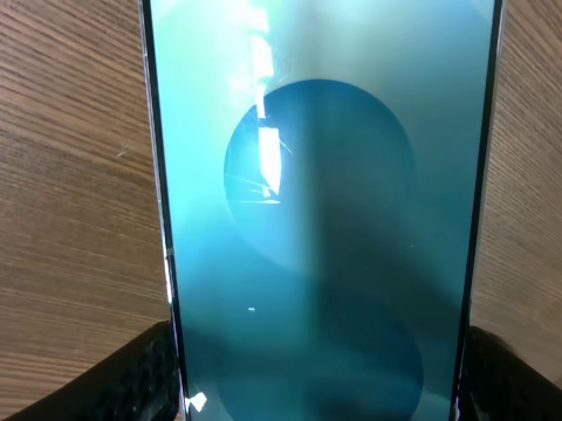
How far above or below the gripper's pointing line does the phone at column 320, row 200 sit in the in-hand camera, in m? Round it. Positive means down. -0.04
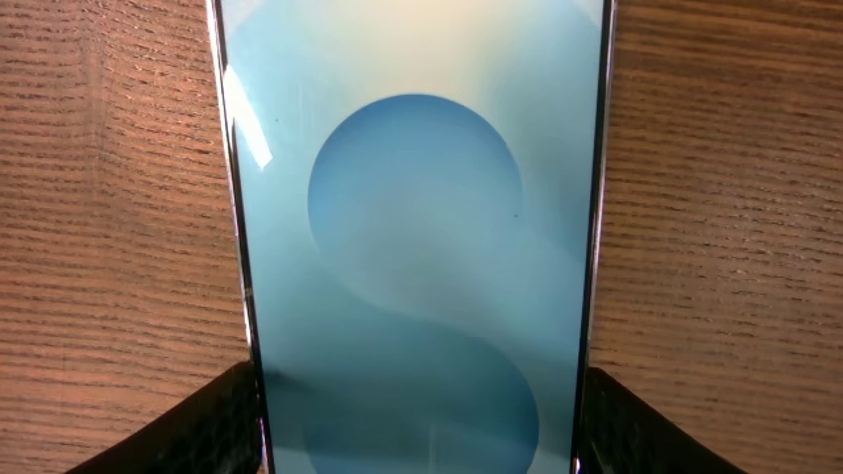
How far above or below the gripper's pointing line does the phone at column 415, row 237 sit in the in-hand camera, in m? Round it. Use signs: + is down. -0.04
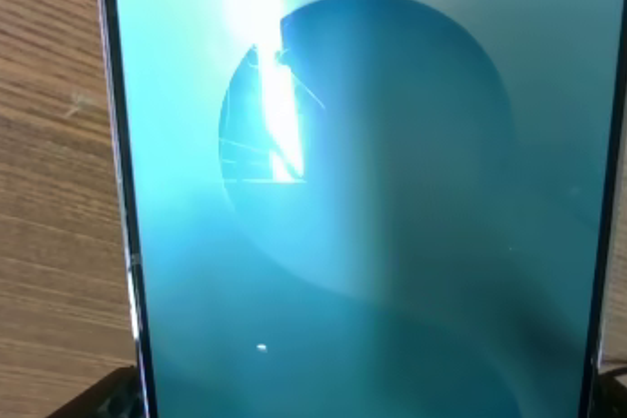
How far above or below the gripper's pointing line does the phone at column 367, row 196 sit in the in-hand camera, in m? Round it. Count down as positive. -0.04
